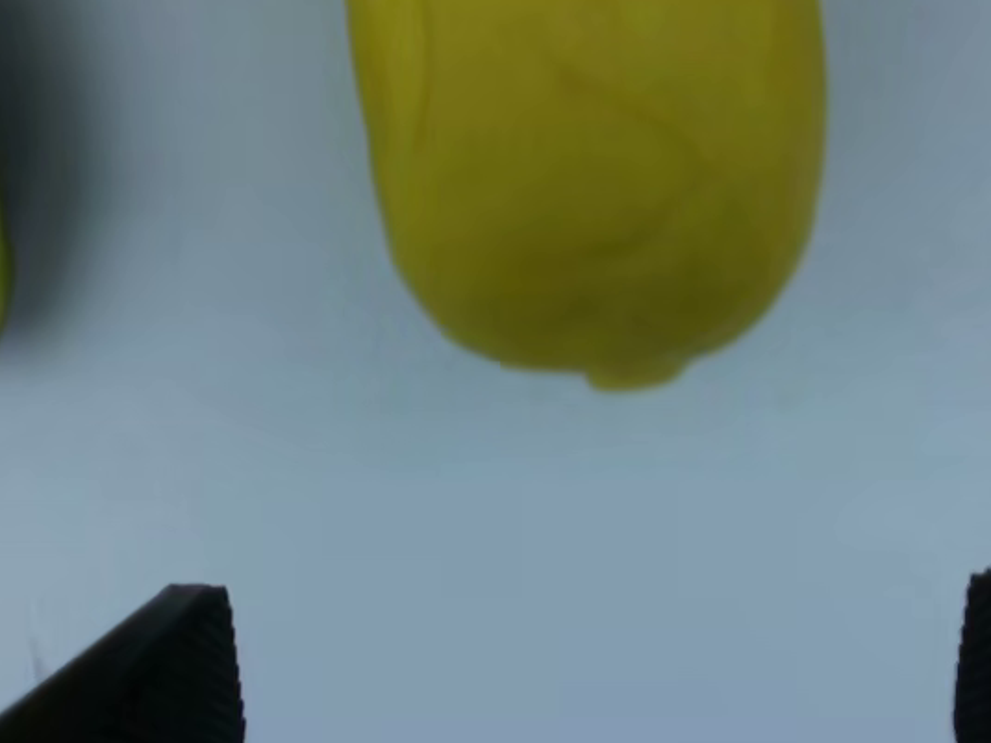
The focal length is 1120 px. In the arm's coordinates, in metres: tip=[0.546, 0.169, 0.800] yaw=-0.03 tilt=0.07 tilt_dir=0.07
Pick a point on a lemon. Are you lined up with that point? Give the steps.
Lemon: at (588, 128)
Spot straight below the gripper: (553, 337)
Offset right in the image: about 0.002 m
Offset up in the image: about 0.047 m
Image right, in the arm's axes = (cos(yaw), sin(yaw)) = (cos(-0.03), sin(-0.03)) = (1.000, -0.030)
Image up, in the arm's axes = (-sin(yaw), cos(yaw)) = (0.030, 1.000)
Move = offset right * image right + offset up * image up = 0.002 * (1.000, -0.030) + 0.047 * (0.030, 1.000) = (0.003, 0.047) m
Target = tip + move = (0.546, 0.169) + (0.003, 0.047) = (0.549, 0.216) m
Distance to move = sqrt(0.003^2 + 0.047^2) = 0.047 m
Lined up (within 0.02 m)? 0.047 >= 0.02, so no
